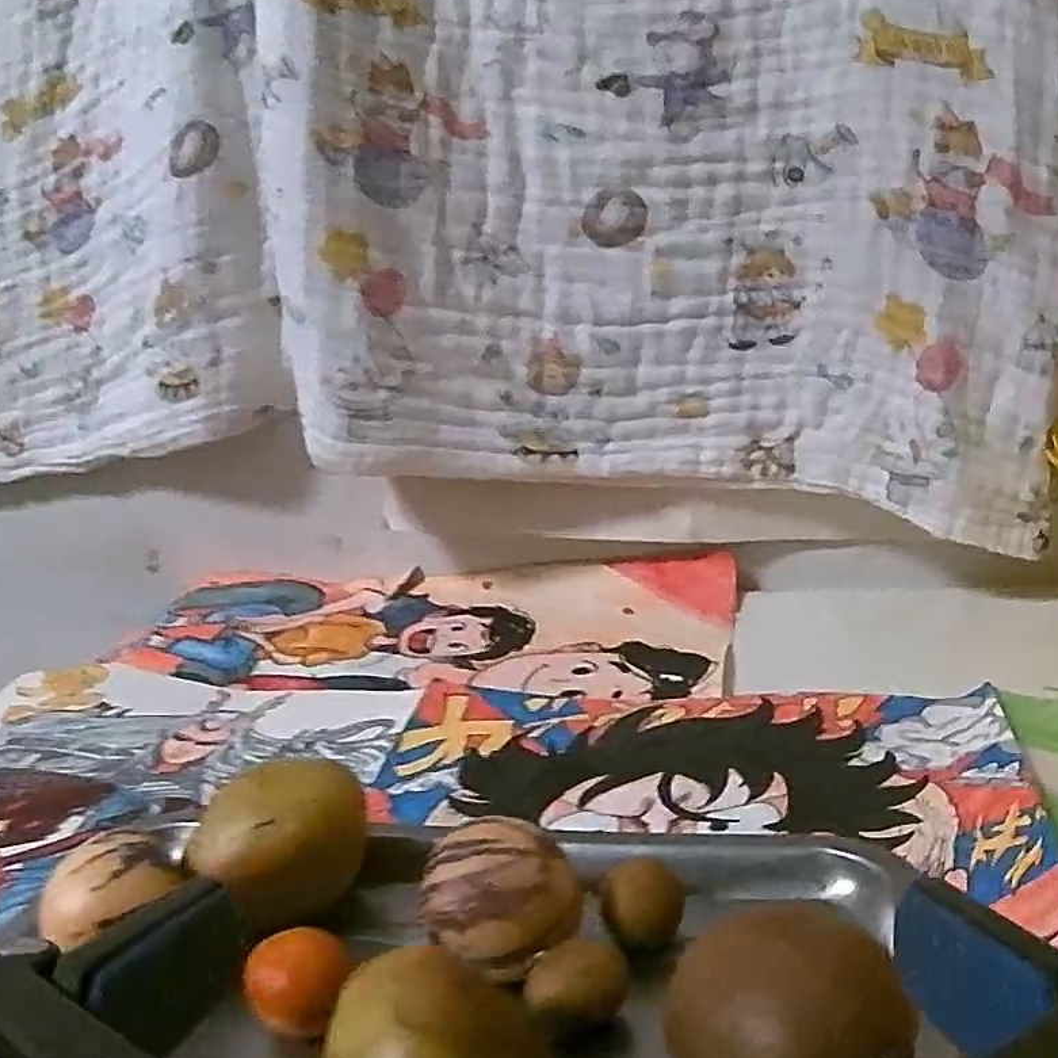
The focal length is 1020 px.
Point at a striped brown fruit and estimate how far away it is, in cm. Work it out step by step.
Pixel: (500, 897)
Edge pixels: (449, 835), (541, 954)
Span in pixels = sqrt((541 - 449)**2 + (954 - 835)**2) = 150 px
Real span ~ 4.3 cm
Distance from the camera = focal length * real span / span in pixels = 1020 * 4.3 / 150 = 29.2 cm
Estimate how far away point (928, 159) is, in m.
0.45
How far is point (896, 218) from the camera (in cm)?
46.3
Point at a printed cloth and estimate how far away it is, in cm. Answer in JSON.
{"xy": [449, 115], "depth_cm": 49.8}
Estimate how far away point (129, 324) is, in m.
0.59
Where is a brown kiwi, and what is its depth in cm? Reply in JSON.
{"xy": [786, 1018], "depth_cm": 21.2}
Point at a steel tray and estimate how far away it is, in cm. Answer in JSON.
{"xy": [827, 863], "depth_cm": 32.2}
